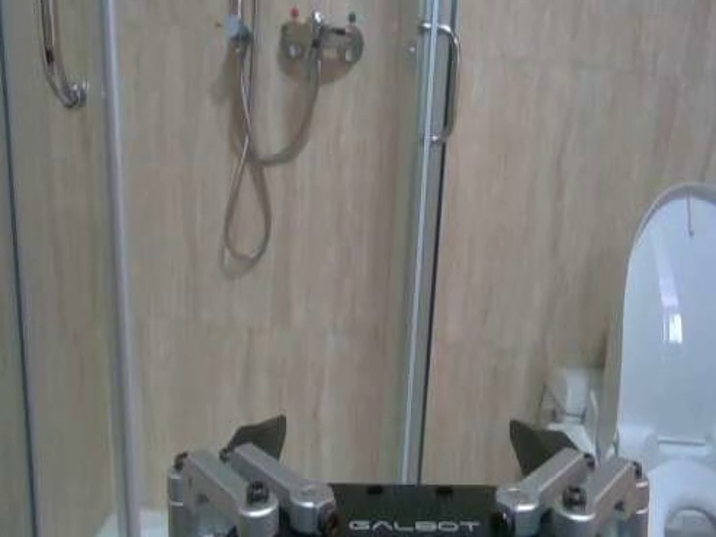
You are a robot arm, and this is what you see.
**Check which of pixel (635, 389) and pixel (484, 12) is farther from the camera.**
pixel (484, 12)

**Check which of pixel (336, 150) and pixel (629, 340) is farther from the camera.**
pixel (336, 150)

**Check which of pixel (273, 124) and pixel (7, 60) is farther from the camera.**
pixel (273, 124)

**How far is pixel (689, 302) from where the picture was taken?**
103.5 cm

**How far off is pixel (273, 124) from pixel (635, 389)?**
98.1 cm

**Distance of pixel (689, 302) relative to pixel (629, 340)?**
16.5 cm

**What distance is there between pixel (336, 150) and pixel (484, 12)?**
46.0 cm

